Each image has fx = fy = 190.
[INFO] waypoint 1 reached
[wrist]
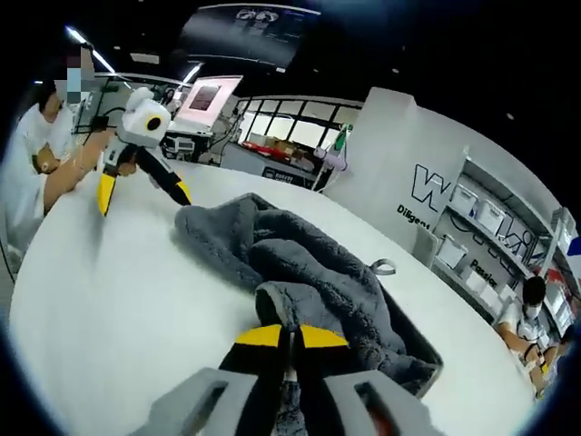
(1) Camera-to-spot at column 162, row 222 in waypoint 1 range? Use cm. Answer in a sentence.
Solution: The distance from the camera to the spot at column 162, row 222 in waypoint 1 is 24.9 centimeters.
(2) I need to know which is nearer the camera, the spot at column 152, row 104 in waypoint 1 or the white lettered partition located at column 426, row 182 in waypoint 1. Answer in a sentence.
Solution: Between the spot at column 152, row 104 in waypoint 1 and the white lettered partition located at column 426, row 182 in waypoint 1, the one more in the foreground is the spot at column 152, row 104 in waypoint 1.
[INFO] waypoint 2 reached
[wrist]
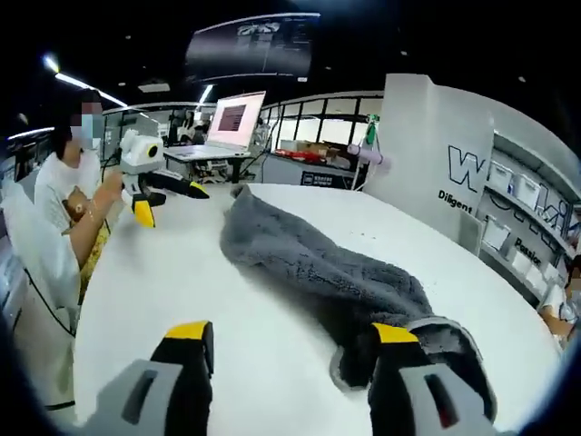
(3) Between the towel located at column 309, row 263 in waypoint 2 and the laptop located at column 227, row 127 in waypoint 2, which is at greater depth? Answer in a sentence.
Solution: From the camera's viewpoint, the farther of the towel located at column 309, row 263 in waypoint 2 and the laptop located at column 227, row 127 in waypoint 2 is the laptop.
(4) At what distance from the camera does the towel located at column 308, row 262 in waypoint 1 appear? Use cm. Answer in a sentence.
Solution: The camera sees the towel located at column 308, row 262 in waypoint 1 at a depth of 20.5 centimeters.
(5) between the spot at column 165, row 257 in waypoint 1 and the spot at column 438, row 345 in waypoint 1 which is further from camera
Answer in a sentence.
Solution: Between the spot at column 165, row 257 in waypoint 1 and the spot at column 438, row 345 in waypoint 1, the one lying at greater depth is the spot at column 438, row 345 in waypoint 1.
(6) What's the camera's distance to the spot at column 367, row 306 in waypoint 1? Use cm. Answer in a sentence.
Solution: The camera is separated from the spot at column 367, row 306 in waypoint 1 by 16.3 centimeters.
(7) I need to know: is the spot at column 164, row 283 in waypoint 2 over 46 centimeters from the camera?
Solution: No
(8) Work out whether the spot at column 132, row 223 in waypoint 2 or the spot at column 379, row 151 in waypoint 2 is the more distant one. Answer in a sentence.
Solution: Of the two, the spot at column 132, row 223 in waypoint 2 and the spot at column 379, row 151 in waypoint 2, the farther is the spot at column 379, row 151 in waypoint 2.
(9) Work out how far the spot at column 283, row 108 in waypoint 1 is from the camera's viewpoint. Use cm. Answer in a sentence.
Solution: The picture puts the spot at column 283, row 108 in waypoint 1 at a depth of 436.3 centimeters.
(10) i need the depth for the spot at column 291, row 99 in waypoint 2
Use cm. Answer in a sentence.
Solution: The camera depth at the spot at column 291, row 99 in waypoint 2 is 459.2 centimeters.
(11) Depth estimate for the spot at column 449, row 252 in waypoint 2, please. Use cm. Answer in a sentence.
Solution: Relative to the camera, the spot at column 449, row 252 in waypoint 2 sits at a depth of 53.7 centimeters.
